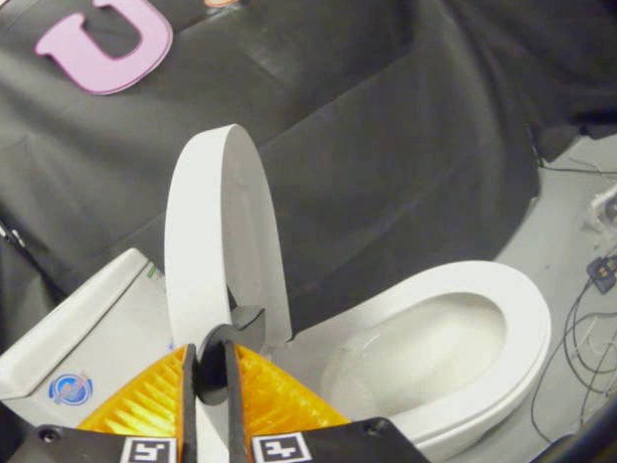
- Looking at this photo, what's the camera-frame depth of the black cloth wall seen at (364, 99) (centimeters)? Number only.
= 73.4
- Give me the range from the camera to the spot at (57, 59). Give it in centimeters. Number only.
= 48.4
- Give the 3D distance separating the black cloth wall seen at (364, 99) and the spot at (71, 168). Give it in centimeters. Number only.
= 71.6
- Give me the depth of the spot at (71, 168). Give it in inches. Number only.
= 22.2
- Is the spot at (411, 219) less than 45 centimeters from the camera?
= No.
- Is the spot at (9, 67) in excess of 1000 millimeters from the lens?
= No.
